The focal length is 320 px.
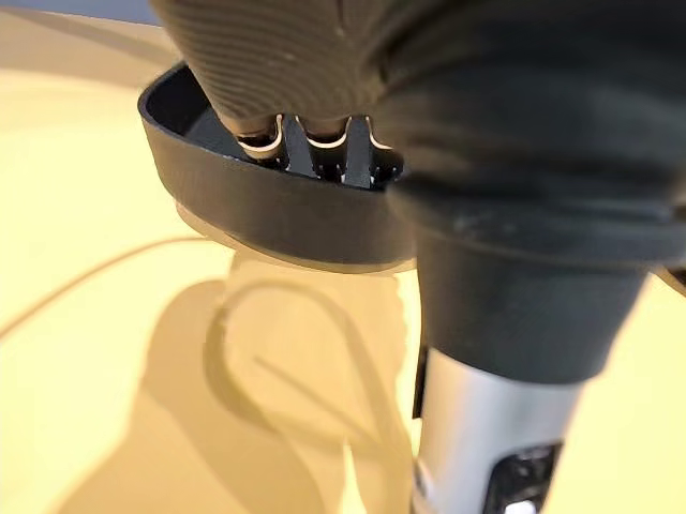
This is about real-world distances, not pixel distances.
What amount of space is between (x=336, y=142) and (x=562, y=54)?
93mm

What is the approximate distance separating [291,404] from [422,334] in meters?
0.066

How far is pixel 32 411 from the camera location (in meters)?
0.098

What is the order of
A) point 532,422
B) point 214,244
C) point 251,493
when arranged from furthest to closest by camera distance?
1. point 214,244
2. point 251,493
3. point 532,422

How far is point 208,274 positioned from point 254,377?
0.182 feet

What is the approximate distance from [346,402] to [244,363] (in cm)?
4.1

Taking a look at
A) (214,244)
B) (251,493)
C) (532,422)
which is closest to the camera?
(532,422)

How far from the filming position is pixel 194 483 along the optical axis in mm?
94

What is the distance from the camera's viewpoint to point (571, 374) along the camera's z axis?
0.055 metres

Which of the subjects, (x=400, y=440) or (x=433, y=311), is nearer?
(x=433, y=311)

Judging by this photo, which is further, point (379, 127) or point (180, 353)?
point (180, 353)

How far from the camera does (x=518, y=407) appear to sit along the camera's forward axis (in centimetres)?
5.9

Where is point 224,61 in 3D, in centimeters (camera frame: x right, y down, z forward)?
(-2.8, -4.6, 7.2)

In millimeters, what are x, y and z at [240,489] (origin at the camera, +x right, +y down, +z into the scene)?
(-33, 65, 95)

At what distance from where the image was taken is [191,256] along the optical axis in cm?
15.3

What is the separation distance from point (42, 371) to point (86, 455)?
35 mm

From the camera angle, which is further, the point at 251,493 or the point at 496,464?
the point at 251,493

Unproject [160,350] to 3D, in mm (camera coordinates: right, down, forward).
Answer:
(-71, 31, 119)

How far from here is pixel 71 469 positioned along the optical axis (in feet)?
0.297

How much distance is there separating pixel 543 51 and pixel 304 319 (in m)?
0.121

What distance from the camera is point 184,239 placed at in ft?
0.523

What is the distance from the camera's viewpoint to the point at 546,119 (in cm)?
4.4

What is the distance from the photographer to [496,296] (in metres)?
0.054
